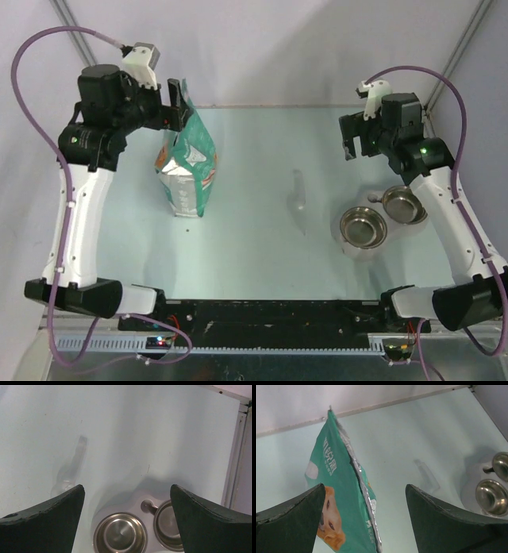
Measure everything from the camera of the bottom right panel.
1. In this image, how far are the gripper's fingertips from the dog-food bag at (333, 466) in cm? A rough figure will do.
11 centimetres
